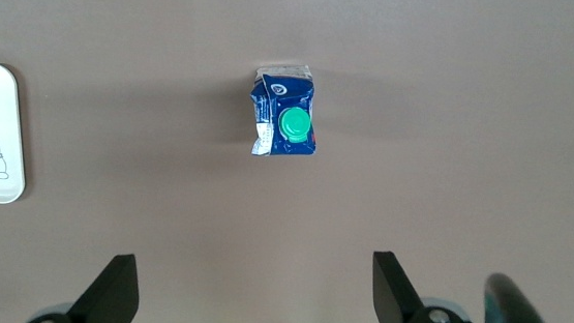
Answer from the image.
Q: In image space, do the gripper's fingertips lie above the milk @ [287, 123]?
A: no
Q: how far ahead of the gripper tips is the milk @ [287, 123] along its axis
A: 9.5 in
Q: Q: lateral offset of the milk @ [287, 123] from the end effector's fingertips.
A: right: 0.7 in
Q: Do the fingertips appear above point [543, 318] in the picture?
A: yes
